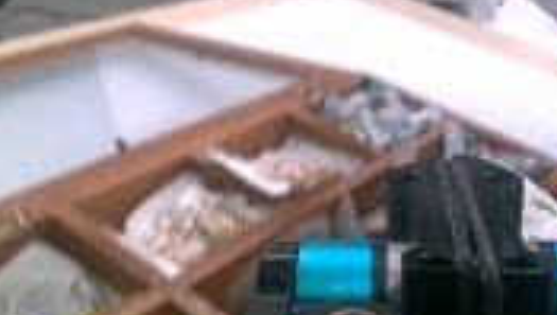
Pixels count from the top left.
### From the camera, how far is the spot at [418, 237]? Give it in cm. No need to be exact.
9 cm.

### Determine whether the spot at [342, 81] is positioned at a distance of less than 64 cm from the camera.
Yes.

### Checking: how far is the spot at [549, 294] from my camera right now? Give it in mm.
79 mm.

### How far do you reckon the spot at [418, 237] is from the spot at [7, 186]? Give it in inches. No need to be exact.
12 in.

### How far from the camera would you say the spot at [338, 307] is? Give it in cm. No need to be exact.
8 cm.

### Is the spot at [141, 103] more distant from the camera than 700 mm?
No.

